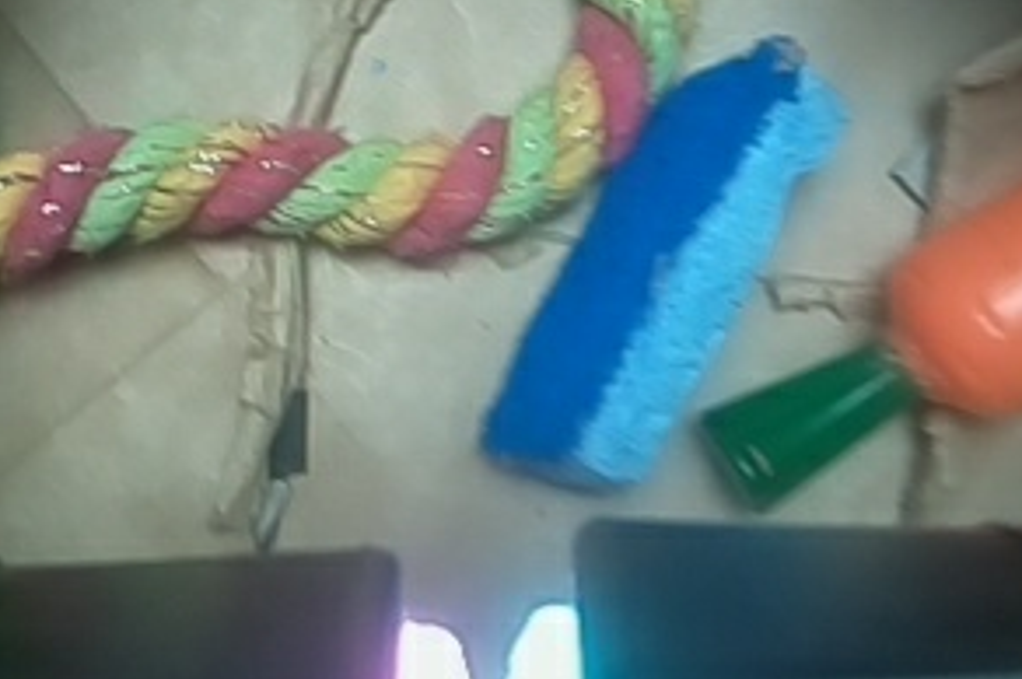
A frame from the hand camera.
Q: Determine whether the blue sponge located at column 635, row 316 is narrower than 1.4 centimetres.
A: No.
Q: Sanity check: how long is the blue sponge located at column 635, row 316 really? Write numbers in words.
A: Seven centimetres.
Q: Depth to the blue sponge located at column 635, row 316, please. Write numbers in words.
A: Seventeen centimetres.
